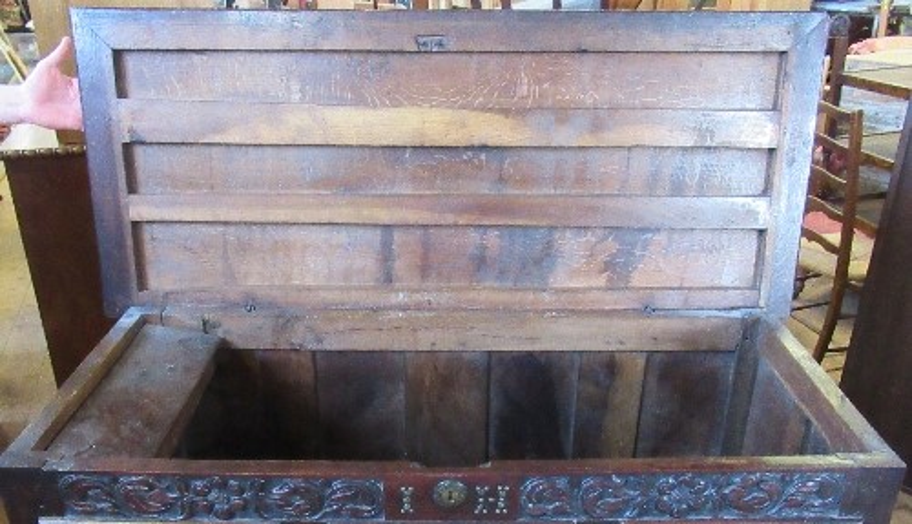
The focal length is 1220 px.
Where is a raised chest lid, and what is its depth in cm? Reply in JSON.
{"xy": [451, 157], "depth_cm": 215.2}
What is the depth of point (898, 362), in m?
2.840
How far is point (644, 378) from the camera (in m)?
2.333
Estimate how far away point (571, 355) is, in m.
2.319
